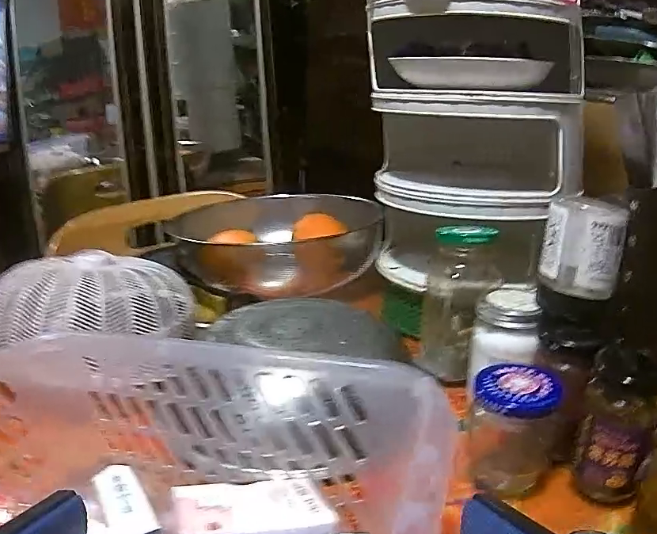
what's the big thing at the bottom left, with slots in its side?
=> a clear plastic basket
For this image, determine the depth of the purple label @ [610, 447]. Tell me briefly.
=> The camera is 0.352 m from the purple label @ [610, 447].
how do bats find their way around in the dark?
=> many bats make high-pitched sounds and listen for the echoes.
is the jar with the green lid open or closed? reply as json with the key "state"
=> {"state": "closed"}
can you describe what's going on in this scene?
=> it's a cluttered table with a clear plastic basket in front, a metal bowl of orange fruit behind it, and a group of jars on the right. a stacked clear-and-white container with a dish inside stands at the back. dark-framed glass panels are behind the table on the left.
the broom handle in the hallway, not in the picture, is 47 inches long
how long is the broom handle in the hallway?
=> 47 inches
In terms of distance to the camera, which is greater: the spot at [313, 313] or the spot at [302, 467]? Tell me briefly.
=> The spot at [313, 313] is farther.
